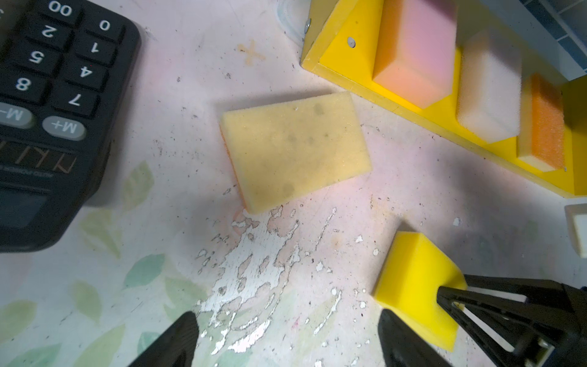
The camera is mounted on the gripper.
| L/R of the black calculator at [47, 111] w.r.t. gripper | Left. |
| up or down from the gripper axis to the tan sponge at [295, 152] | Up. |
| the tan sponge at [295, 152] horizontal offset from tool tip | 9 mm right. |
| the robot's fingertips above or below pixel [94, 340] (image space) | Above. |
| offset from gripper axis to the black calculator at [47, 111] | 125 mm left, 79 mm up. |
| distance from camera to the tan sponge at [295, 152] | 159 mm. |
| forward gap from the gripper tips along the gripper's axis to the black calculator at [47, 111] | 59 mm. |
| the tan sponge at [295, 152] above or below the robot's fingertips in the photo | Above. |
